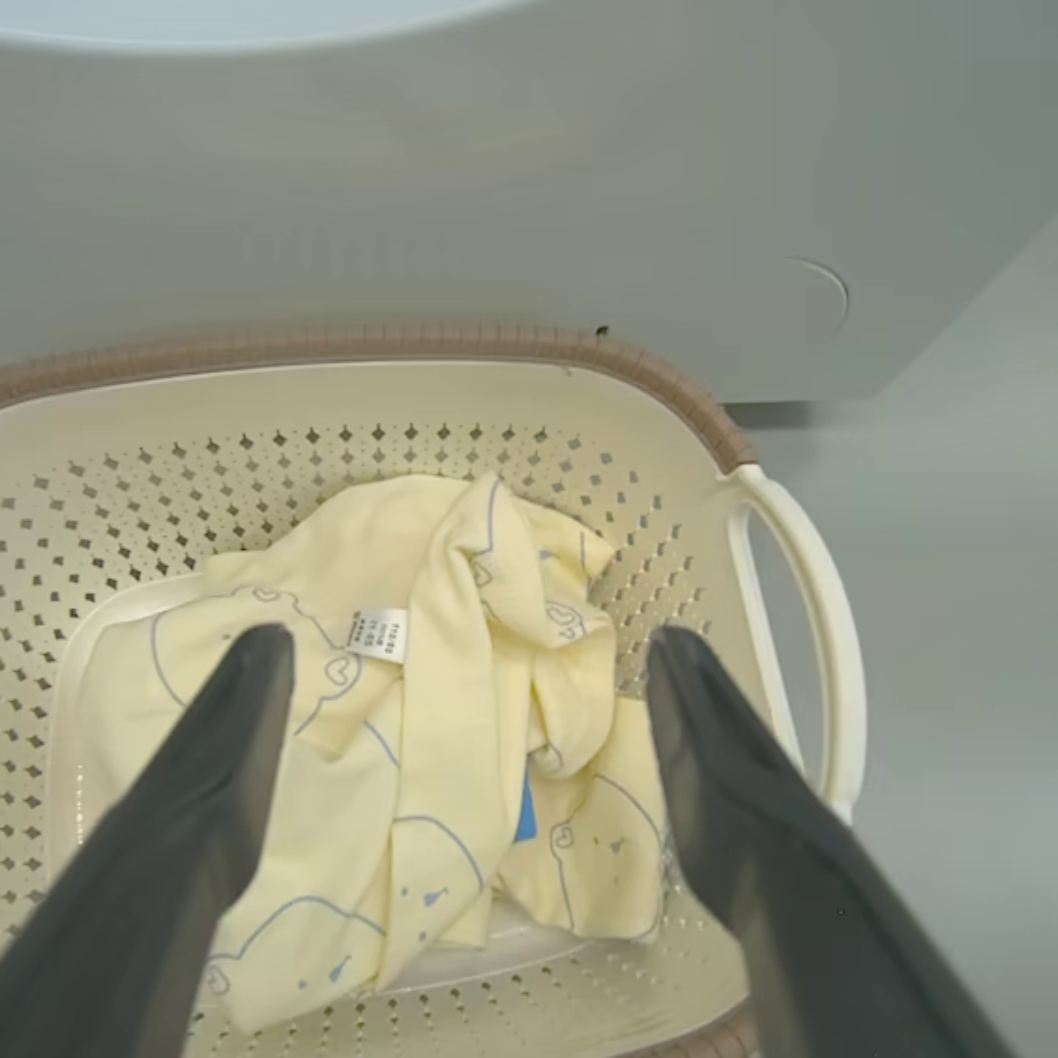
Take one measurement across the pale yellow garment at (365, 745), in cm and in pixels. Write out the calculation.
Physical size ≈ 16.1 cm
Opposite edges: (310, 514), (415, 955)
Size in the image = sqrt((415 - 310)^2 + (955 - 514)^2) = 453 px
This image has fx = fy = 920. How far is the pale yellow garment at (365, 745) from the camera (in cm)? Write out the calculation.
Distance from the camera = focal length * physical size / size in the image = 920 * 16.1 / 453 = 32.7 cm
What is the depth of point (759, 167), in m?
0.28
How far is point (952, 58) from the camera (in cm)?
24.9
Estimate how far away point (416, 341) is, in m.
0.31
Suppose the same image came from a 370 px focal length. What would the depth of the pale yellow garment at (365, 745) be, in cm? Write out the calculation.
Distance from the camera = focal length * physical size / size in the image = 370 * 16.1 / 453 = 13.2 cm
